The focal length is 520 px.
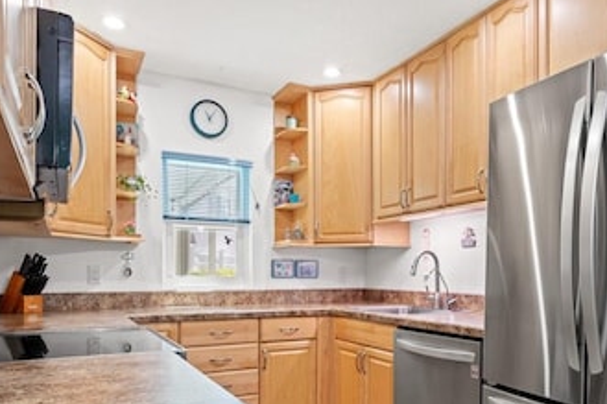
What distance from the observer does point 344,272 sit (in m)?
4.00

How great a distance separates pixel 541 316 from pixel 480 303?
4.24 ft

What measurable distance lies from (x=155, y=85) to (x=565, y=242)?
2.86 m

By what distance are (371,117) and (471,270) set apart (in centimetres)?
125

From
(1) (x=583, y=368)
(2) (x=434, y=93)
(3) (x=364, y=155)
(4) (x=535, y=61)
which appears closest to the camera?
(1) (x=583, y=368)

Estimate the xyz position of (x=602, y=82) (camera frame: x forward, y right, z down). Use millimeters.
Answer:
(1533, 888, -350)

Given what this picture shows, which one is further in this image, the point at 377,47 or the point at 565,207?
the point at 377,47

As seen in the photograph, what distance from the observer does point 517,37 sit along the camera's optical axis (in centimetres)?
240

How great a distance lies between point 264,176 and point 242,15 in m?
1.31

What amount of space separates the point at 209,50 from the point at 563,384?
2619 mm

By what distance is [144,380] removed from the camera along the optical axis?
1072mm

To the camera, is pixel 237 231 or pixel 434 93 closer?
pixel 434 93

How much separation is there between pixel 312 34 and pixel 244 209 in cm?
134

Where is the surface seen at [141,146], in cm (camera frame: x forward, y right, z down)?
(355, -102, -33)

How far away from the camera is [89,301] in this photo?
329 cm

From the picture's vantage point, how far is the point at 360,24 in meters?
2.85

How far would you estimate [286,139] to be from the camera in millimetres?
3968

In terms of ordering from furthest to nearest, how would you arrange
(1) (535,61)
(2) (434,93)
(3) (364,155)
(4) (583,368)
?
(3) (364,155) > (2) (434,93) > (1) (535,61) > (4) (583,368)

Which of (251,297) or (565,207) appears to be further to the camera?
(251,297)

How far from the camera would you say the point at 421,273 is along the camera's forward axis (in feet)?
11.2

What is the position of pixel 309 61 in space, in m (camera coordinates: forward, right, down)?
(3.34, 0.05, -0.83)

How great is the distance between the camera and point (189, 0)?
269 cm

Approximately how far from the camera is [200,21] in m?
2.89
